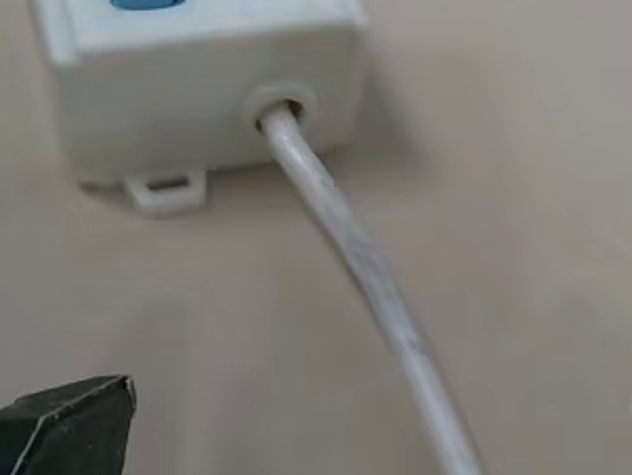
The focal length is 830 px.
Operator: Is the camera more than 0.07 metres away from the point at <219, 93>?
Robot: Yes.
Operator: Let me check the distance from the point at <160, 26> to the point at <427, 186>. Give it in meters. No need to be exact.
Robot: 0.06 metres.
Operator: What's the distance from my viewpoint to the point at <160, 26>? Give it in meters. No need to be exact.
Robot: 0.15 metres.
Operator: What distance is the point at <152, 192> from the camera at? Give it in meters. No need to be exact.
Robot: 0.17 metres.
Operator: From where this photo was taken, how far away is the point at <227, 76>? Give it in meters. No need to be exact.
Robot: 0.16 metres.
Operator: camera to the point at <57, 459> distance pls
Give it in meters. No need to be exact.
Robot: 0.07 metres.
